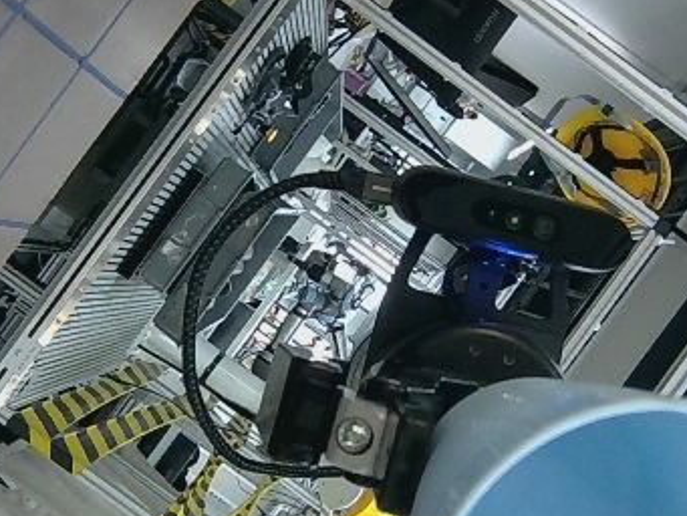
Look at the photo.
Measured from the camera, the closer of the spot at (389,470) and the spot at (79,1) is the spot at (389,470).
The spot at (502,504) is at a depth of 224 mm.
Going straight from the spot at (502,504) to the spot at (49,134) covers 1108 mm.
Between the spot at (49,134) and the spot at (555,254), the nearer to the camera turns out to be the spot at (555,254).
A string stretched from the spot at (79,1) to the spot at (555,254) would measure 851 mm.
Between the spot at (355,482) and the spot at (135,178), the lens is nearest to the spot at (355,482).
